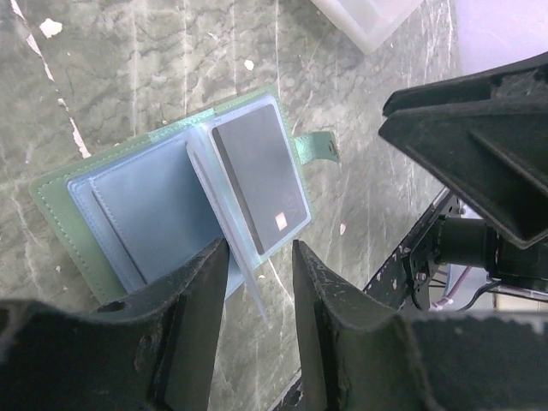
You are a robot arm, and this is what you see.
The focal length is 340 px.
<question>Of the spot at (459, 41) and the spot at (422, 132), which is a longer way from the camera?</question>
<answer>The spot at (459, 41) is the more distant one.</answer>
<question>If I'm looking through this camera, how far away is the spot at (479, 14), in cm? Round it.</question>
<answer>That's 55 centimeters.</answer>
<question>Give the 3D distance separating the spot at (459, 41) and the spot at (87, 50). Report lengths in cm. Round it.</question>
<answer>My estimate is 59 centimeters.</answer>
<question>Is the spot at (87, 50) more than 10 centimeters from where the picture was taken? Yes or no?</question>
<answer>yes</answer>
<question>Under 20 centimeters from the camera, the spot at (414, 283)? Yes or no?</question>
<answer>no</answer>
